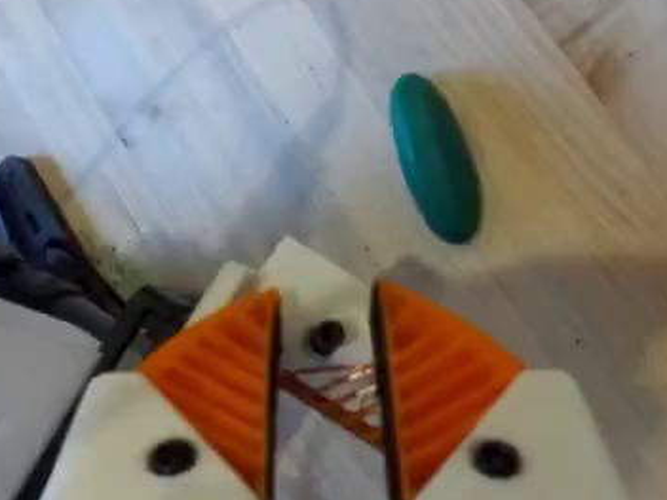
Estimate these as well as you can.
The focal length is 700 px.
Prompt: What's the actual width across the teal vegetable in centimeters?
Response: 3.5 cm

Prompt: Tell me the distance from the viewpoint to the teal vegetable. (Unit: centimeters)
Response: 33.9 cm

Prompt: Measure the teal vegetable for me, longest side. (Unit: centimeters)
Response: 9.0 cm

